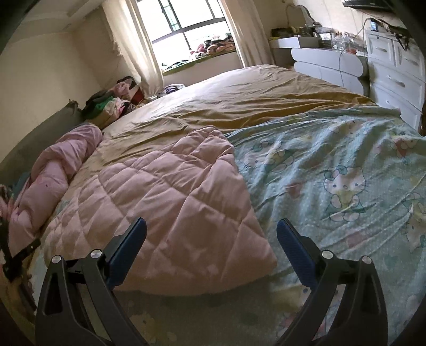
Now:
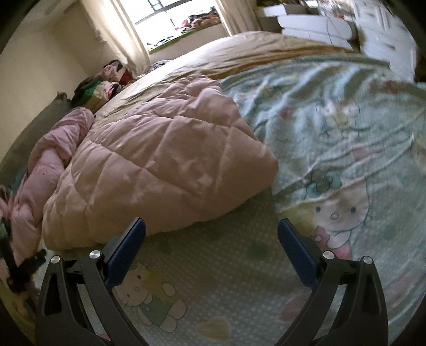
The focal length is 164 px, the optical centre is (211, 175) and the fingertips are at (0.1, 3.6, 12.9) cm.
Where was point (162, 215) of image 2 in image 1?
[172, 288]
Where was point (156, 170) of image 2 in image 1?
[169, 254]
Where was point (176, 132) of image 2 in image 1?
[189, 219]
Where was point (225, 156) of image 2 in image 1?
[233, 253]
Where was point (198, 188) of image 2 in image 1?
[206, 275]
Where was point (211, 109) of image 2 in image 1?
[224, 198]
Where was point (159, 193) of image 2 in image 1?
[171, 274]
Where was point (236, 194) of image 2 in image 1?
[238, 280]
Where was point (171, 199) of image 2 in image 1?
[181, 280]
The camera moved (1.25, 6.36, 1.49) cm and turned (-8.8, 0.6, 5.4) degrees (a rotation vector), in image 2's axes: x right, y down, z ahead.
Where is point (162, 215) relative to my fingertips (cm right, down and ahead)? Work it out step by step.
Match in image 1: (172, 288)
Lens distortion: too large to triangulate
Estimated depth ≈ 14.5 cm
Right of the camera ≈ -4.6 cm
Down from the camera ≈ 3.8 cm
From the fingertips = (right, down, depth) - fingertips = (-4.6, 3.8, 14.5) - (0.1, 3.6, 12.9) = (-4.7, 0.2, 1.6) cm
If I closed now, would that point be between the fingertips? no
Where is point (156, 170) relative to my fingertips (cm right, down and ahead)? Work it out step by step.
Match in image 1: (169, 254)
Lens distortion: too large to triangulate
Estimated depth ≈ 14.9 cm
Right of the camera ≈ -5.2 cm
Down from the camera ≈ -0.4 cm
From the fingertips = (right, down, depth) - fingertips = (-5.2, -0.4, 14.9) - (0.1, 3.6, 12.9) = (-5.3, -4.0, 2.0) cm
If I closed now, would that point be between the fingertips? no
